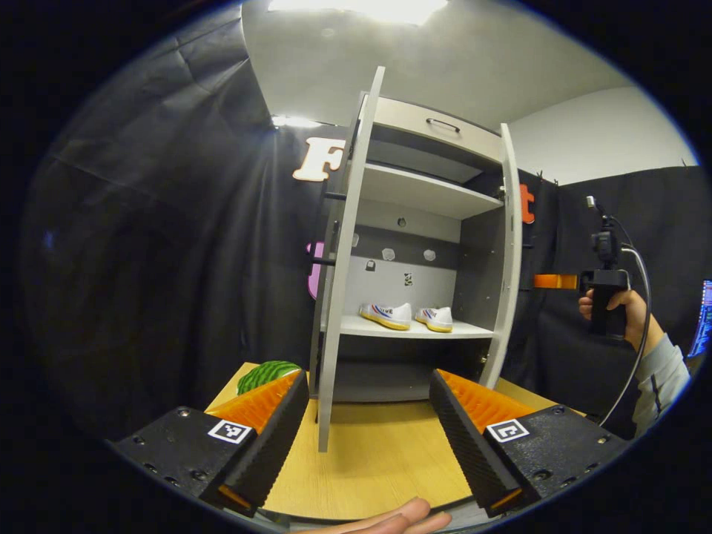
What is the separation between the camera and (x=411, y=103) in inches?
22.43

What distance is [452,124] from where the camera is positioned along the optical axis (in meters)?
0.58

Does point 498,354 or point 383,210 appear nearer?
point 498,354

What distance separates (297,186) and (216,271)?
56.8cm

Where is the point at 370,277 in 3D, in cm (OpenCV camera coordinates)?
(4.8, 4.1, 78.1)

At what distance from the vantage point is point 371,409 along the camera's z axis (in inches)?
21.95

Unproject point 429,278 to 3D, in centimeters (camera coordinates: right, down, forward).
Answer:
(26.0, 4.6, 80.7)

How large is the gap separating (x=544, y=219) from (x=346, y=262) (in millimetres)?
1089

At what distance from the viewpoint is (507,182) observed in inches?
21.76

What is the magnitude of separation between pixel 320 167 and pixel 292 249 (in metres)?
0.47

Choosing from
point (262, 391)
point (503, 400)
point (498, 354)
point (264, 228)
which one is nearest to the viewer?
point (503, 400)

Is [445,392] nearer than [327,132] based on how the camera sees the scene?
Yes

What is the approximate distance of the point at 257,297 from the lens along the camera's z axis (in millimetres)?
1006

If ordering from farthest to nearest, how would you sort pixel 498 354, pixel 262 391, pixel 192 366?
pixel 192 366 > pixel 498 354 > pixel 262 391

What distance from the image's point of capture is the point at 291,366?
2.089ft

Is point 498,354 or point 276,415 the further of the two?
point 498,354

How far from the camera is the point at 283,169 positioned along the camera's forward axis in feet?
3.39

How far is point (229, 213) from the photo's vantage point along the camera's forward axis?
85.8 cm

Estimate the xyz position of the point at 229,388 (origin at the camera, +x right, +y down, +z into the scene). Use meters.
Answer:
(-0.404, 0.429, 0.575)

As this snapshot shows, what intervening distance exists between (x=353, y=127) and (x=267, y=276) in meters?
0.78

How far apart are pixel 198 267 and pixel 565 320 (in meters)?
1.54

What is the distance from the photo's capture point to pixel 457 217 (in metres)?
0.81

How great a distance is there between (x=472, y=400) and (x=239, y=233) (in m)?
1.04
